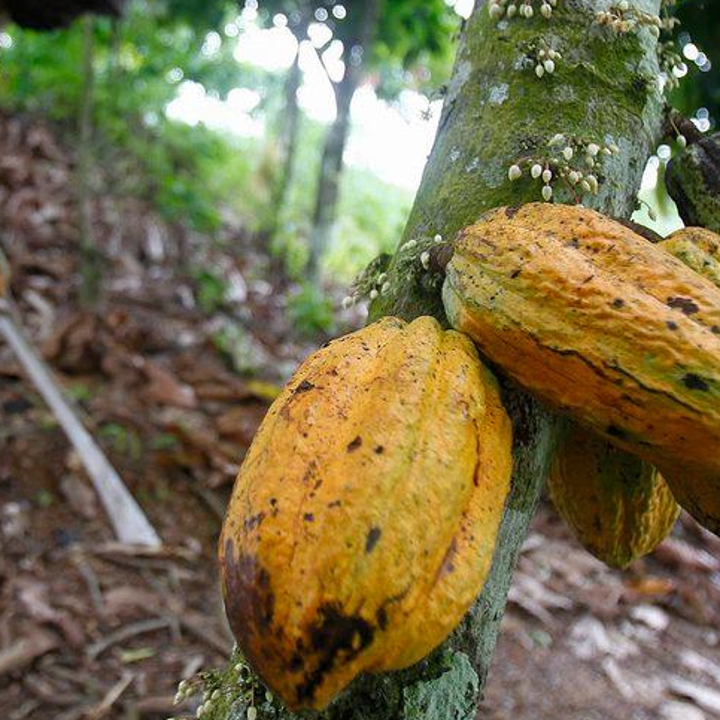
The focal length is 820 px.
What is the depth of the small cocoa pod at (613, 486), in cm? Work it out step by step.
Edge pixels: (550, 462), (673, 528)
Real span ≈ 12.1 cm
Span in pixels = √((673 - 550)² + (528 - 462)²) = 140 px
Distance from the camera = focal length × real span / span in pixels = 820 × 12.1 / 140 = 70.9 cm
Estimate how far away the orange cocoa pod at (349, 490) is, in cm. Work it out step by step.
Edge pixels: (415, 318), (317, 711)
Real span ≈ 24.7 cm
Span in pixels = √((415 - 317)² + (711 - 318)²) = 405 px
Distance from the camera = focal length × real span / span in pixels = 820 × 24.7 / 405 = 50.0 cm
